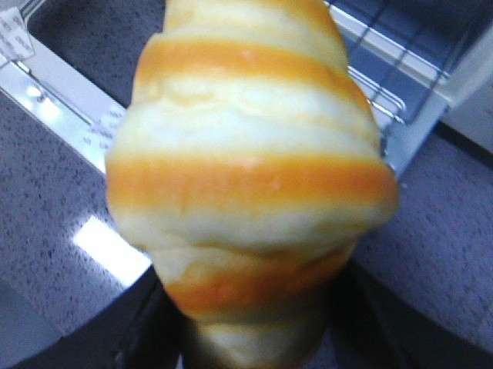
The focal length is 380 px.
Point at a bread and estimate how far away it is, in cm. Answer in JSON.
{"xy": [249, 177], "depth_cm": 6.8}
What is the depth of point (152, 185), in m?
0.07
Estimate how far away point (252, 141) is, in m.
0.07
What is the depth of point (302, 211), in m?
0.07
